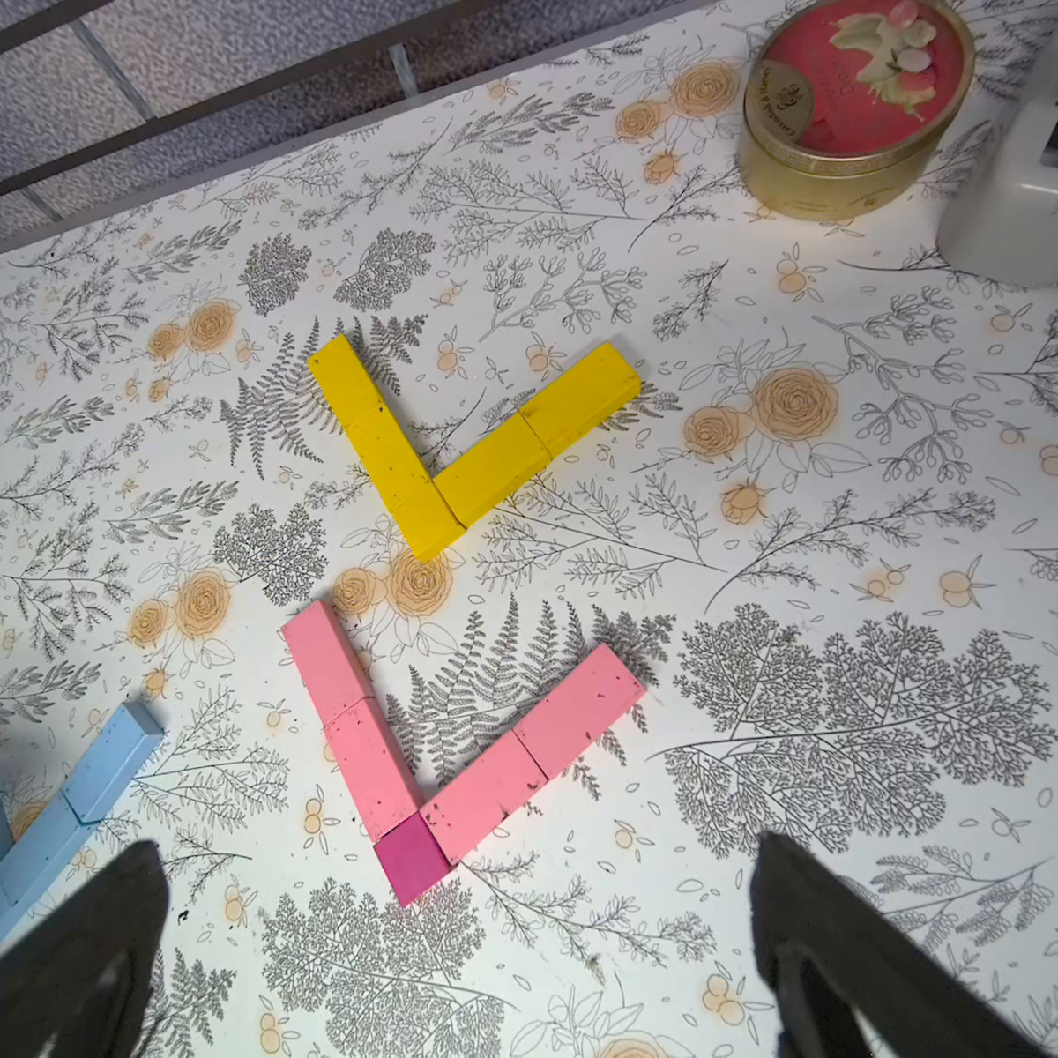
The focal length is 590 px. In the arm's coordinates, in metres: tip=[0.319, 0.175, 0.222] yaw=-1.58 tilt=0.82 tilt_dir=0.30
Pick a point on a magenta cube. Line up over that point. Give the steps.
Magenta cube: pixel (414, 861)
Where the gripper would land: (590, 784)
Gap right in the picture ≈ -0.085 m
Gap up in the picture ≈ -0.035 m
Picture right, in the arm's axes = (cos(yaw), sin(yaw)) = (cos(-1.58), sin(-1.58)) = (-0.009, -1.000)
Picture up, in the arm's axes = (-sin(yaw), cos(yaw)) = (1.000, -0.009)
Move = gap right × picture right + gap up × picture up = -0.085 × (-0.009, -1.000) + (-0.035) × (1.000, -0.009) = (-0.034, 0.085) m
Target = tip + move = (0.319, 0.175) + (-0.034, 0.085) = (0.285, 0.260) m
Distance to move = √((-0.034)² + 0.085²) = 0.092 m
Lined up already (within 0.02 m)? 0.092 ≥ 0.02, so no
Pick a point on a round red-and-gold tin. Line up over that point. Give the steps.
Round red-and-gold tin: pixel (854, 100)
Where the gripper would land: (590, 784)
Gap right in the picture ≈ 0.152 m
Gap up in the picture ≈ 0.304 m
Picture right, in the arm's axes = (cos(yaw), sin(yaw)) = (cos(-1.58), sin(-1.58)) = (-0.009, -1.000)
Picture up, in the arm's axes = (-sin(yaw), cos(yaw)) = (1.000, -0.009)
Move = gap right × picture right + gap up × picture up = 0.152 × (-0.009, -1.000) + 0.304 × (1.000, -0.009) = (0.303, -0.155) m
Target = tip + move = (0.319, 0.175) + (0.303, -0.155) = (0.622, 0.020) m
Distance to move = √(0.303² + (-0.155)²) = 0.340 m
Lined up already (within 0.02 m)? 0.340 ≥ 0.02, so no
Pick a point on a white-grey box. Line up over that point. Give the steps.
White-grey box: pixel (1054, 155)
Where the gripper would land: (590, 784)
Gap right in the picture ≈ 0.218 m
Gap up in the picture ≈ 0.248 m
Picture right, in the arm's axes = (cos(yaw), sin(yaw)) = (cos(-1.58), sin(-1.58)) = (-0.009, -1.000)
Picture up, in the arm's axes = (-sin(yaw), cos(yaw)) = (1.000, -0.009)
Move = gap right × picture right + gap up × picture up = 0.218 × (-0.009, -1.000) + 0.248 × (1.000, -0.009) = (0.246, -0.220) m
Target = tip + move = (0.319, 0.175) + (0.246, -0.220) = (0.565, -0.045) m
Distance to move = √(0.246² + (-0.220)²) = 0.330 m
Lined up already (within 0.02 m)? 0.330 ≥ 0.02, so no
